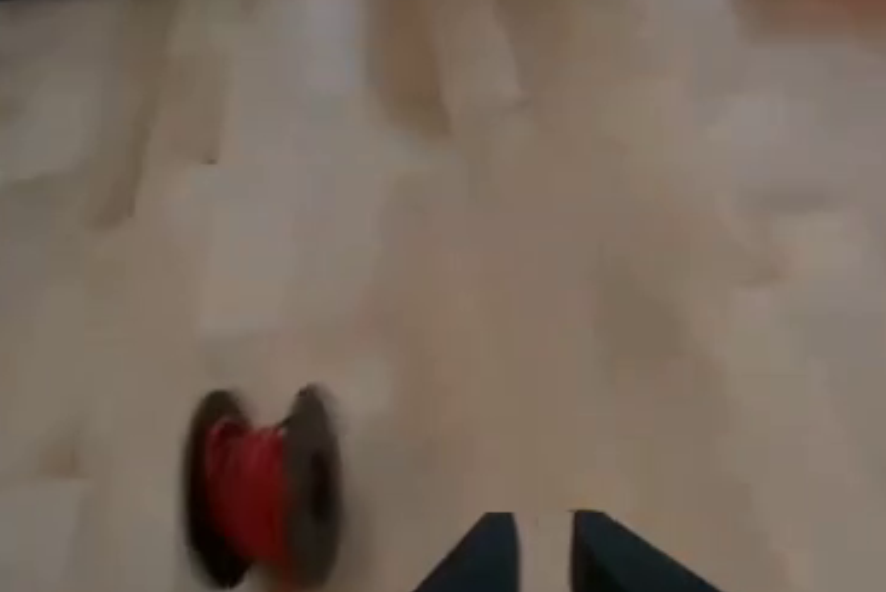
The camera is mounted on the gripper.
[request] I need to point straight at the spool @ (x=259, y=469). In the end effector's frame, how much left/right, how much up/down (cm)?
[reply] left 7.5, down 4.6
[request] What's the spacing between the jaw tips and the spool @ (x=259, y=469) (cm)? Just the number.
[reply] 15.0
